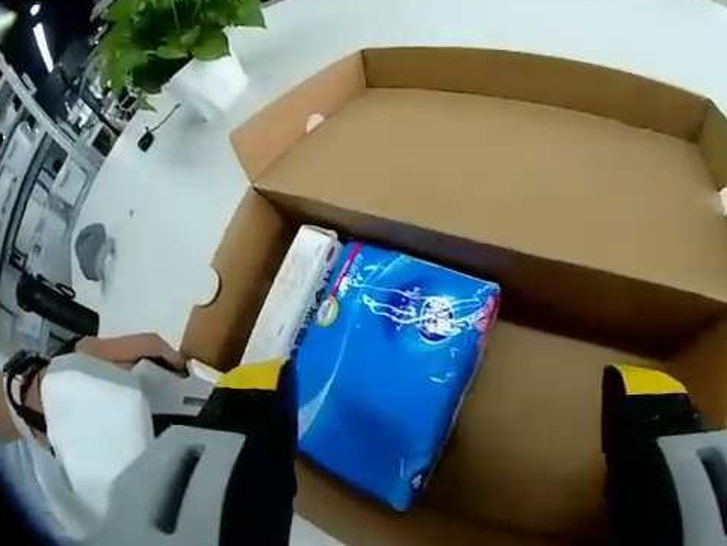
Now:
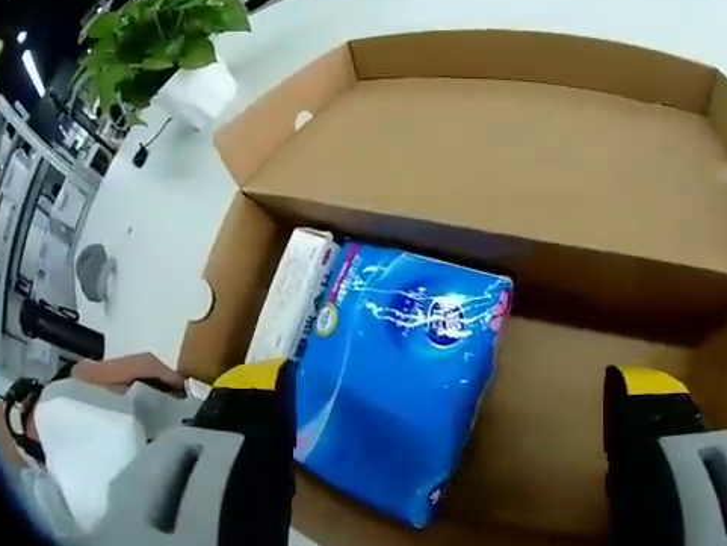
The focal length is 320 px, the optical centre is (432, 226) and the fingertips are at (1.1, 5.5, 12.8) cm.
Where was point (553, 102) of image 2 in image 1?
[551, 124]
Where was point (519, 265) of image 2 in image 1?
[506, 273]
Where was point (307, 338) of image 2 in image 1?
[307, 327]
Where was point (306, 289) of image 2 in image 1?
[309, 283]
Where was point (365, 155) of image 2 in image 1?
[372, 162]
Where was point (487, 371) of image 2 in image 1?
[471, 367]
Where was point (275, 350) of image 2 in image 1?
[277, 338]
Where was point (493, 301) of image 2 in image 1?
[480, 304]
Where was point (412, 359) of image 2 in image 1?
[404, 353]
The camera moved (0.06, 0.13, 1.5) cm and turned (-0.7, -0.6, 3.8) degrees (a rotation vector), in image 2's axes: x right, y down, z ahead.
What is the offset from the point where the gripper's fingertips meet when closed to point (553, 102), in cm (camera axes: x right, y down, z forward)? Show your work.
Same point in image 1: (551, 124)
Lens distortion: too large to triangulate
Depth by eye ≈ 18.2 cm
Right of the camera ≈ 7.7 cm
Down from the camera ≈ -7.9 cm
Offset = (right, down, depth) - fingertips = (7.7, -7.9, 18.2) - (1.1, 5.5, 12.8) = (6.6, -13.4, 5.4) cm
Would closing now pinch that exact spot? no
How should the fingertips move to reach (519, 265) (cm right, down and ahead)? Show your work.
Same point in image 1: (506, 273)
Lens distortion: small
Corrected for the turn = (506, 273) rotated by (0.7, 0.6, -3.8) degrees = (512, 264)
Shift in x = 512 - 519 = -7 px, too small to triangulate
Depth by eye ≈ 13.8 cm
Right of the camera = (x - centre x) · depth / focal length = (519 - 432) · 13.8 / 320 = 3.8 cm
Down from the camera = (y - centre y) · depth / focal length = (265 - 226) · 13.8 / 320 = 1.7 cm
Offset = (right, down, depth) - fingertips = (3.8, 1.7, 13.8) - (1.1, 5.5, 12.8) = (2.7, -3.8, 1.0) cm
Would closing now pinch that exact spot? no
